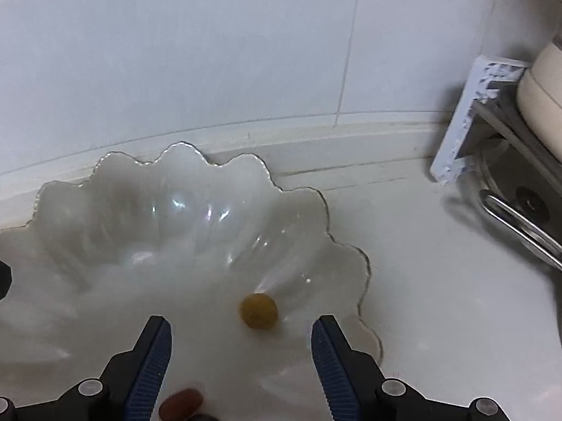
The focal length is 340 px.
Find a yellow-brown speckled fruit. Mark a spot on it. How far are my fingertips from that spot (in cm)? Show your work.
Where the fingertips would meet: at (243, 324), depth ≈ 12.9 cm
Yellow-brown speckled fruit: at (258, 311), depth ≈ 23.3 cm
Forward = object depth - fingertip depth = 23.3 - 12.9 = 10.4 cm
Right of the fingertips ≈ 1.2 cm
Down from the fingertips ≈ 2.0 cm
Total distance = √(forward² + right² + down²) = √(10.4² + 1.2² + 2.0²) = 10.7 cm
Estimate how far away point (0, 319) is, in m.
0.203
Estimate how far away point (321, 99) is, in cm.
31.1
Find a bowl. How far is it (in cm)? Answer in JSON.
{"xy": [177, 237], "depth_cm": 28.9}
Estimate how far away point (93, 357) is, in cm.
22.7
